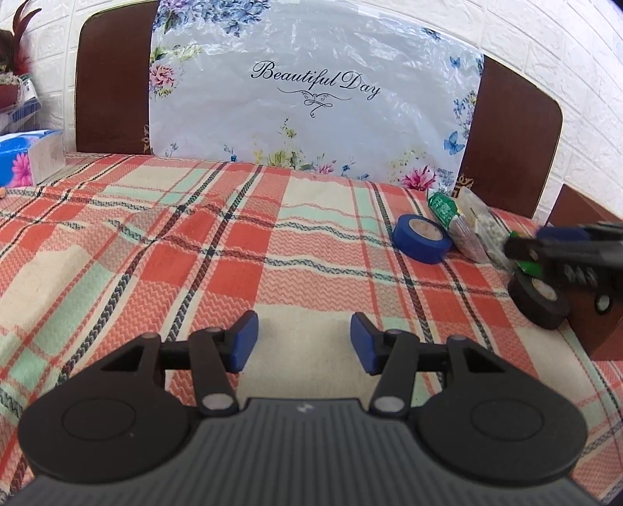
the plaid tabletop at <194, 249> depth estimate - 198 millimeters.
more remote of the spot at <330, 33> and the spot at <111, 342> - The spot at <330, 33>.
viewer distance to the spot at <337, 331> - 159 millimeters.
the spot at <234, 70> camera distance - 319 millimeters.
